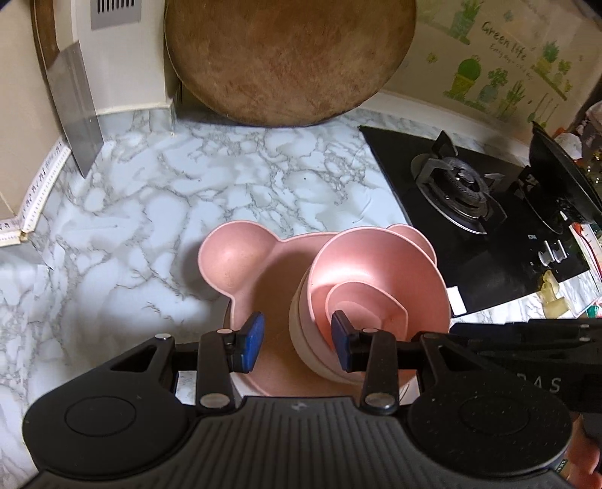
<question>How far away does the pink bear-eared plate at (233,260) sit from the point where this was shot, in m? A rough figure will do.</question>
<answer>Maybe 0.25 m.</answer>
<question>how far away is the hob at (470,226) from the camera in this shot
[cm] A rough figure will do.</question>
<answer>It's 41 cm away.</answer>
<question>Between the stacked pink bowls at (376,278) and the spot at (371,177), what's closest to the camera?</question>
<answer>Looks like the stacked pink bowls at (376,278).</answer>
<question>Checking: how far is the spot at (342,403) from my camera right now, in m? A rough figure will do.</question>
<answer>0.06 m or so.</answer>
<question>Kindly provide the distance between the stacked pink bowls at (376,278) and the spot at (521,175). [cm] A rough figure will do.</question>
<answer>About 73 cm, straight-line.</answer>
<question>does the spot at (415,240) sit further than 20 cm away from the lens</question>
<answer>Yes</answer>
